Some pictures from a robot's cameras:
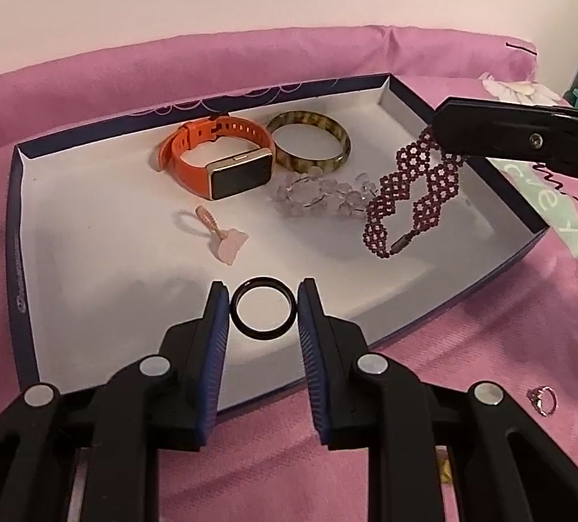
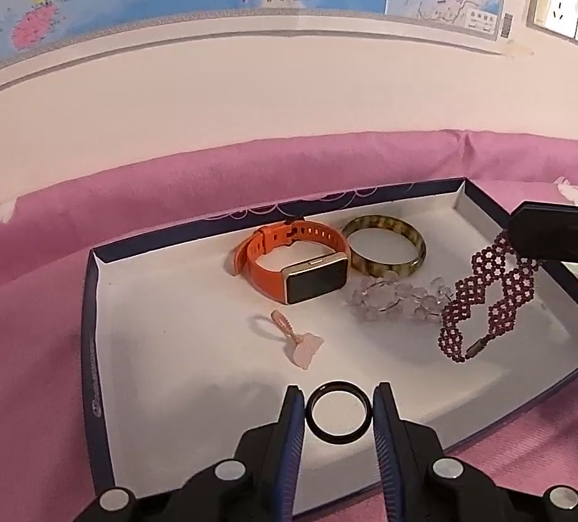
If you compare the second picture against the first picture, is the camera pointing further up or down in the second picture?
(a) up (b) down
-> (a) up
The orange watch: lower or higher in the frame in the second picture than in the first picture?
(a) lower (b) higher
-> (a) lower
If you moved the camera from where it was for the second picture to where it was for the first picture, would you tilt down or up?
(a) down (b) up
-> (a) down
